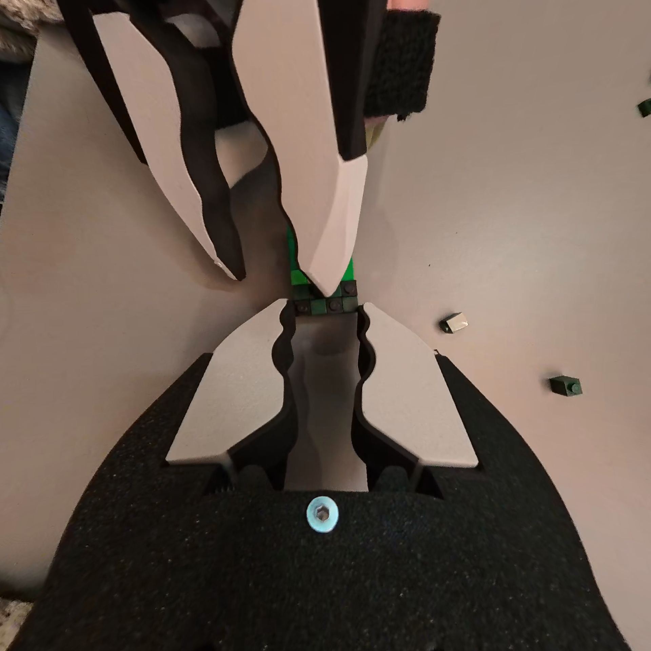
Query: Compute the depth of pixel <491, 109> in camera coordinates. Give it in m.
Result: 0.153 m.
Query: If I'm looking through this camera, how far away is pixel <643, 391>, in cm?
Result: 15.0 cm.
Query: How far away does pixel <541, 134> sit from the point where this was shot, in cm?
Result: 15.2 cm.
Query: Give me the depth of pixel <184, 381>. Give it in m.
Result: 0.082 m.
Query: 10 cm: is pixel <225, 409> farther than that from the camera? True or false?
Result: False.
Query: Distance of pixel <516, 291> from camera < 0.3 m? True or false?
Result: True.
